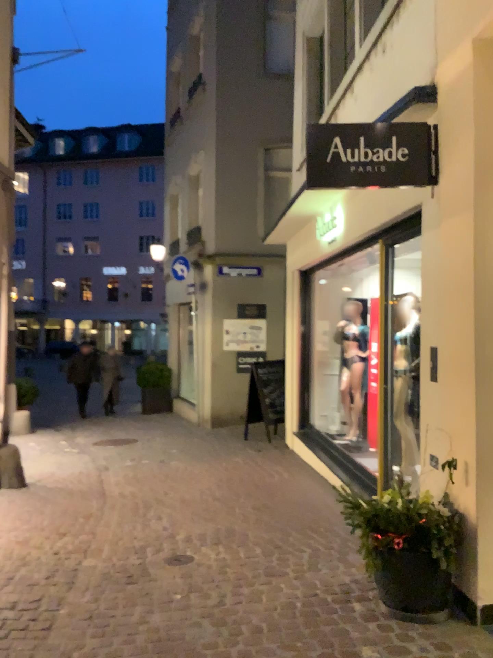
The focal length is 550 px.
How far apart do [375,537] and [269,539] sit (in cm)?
128

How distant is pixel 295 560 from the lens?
3.52 meters

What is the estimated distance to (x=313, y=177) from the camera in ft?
10.6

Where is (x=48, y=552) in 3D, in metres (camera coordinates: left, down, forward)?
(1.34, 1.57, 3.73)

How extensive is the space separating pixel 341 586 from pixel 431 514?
77 centimetres

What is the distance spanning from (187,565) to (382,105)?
3.45 metres

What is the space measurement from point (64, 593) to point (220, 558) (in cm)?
100

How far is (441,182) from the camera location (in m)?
2.97

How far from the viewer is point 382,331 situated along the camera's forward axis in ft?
15.1

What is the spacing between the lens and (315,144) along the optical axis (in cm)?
326

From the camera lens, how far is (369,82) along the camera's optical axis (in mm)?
4277

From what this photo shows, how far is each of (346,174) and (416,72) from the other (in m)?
0.82

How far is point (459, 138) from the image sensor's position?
2783 millimetres

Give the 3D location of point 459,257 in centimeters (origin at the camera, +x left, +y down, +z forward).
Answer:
(-110, -33, 281)

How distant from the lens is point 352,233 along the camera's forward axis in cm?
488

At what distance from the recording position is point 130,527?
14.0 ft

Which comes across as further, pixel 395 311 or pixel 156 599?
pixel 395 311

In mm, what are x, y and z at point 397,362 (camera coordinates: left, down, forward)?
(-1228, 326, 4406)

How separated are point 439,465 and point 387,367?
1.65 m
